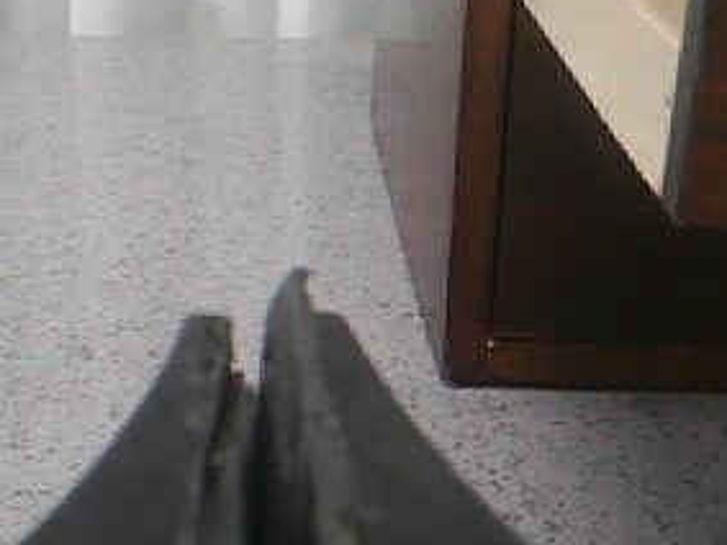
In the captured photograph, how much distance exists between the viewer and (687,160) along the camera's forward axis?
0.185 m

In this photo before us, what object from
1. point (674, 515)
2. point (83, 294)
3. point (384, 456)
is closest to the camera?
point (384, 456)

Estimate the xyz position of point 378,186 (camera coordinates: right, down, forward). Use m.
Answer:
(0.006, -0.035, 0.519)

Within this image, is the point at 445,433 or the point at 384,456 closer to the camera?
the point at 384,456

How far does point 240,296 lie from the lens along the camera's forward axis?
415mm

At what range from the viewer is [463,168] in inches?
13.44

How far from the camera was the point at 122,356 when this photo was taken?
1.228 feet

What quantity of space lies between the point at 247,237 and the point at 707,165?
0.292 m

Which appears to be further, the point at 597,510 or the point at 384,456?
the point at 597,510

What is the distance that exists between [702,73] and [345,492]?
0.371 feet

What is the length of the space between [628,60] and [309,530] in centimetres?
14.6

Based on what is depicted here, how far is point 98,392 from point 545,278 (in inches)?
5.04

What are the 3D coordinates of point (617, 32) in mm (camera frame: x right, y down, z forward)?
(45, -42, 223)

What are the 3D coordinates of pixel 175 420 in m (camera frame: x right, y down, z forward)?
(-0.015, 0.011, 0.099)

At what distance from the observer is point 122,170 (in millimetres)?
525

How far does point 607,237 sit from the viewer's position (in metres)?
0.351

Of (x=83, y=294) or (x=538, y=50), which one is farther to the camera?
(x=83, y=294)

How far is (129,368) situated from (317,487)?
0.284 meters

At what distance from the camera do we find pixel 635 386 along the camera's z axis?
36.7cm

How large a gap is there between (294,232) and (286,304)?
345 mm

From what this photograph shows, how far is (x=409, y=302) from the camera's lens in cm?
41.6

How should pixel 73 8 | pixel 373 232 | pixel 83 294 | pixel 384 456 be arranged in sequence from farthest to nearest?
pixel 73 8
pixel 373 232
pixel 83 294
pixel 384 456

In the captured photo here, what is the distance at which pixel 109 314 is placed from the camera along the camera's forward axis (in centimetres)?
39.9
